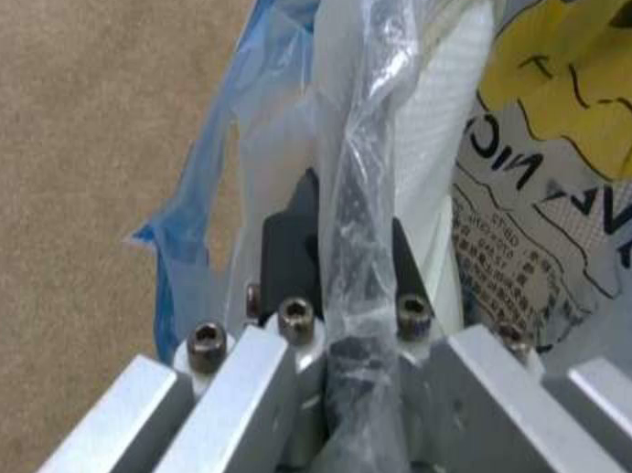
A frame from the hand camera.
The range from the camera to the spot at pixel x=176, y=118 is 48.5 centimeters.
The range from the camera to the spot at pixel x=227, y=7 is 54.8 centimeters.
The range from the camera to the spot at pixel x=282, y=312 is 10.4 centimeters.
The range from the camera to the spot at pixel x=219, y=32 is 53.4 centimeters.
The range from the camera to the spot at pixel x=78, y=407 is 38.1 centimeters.
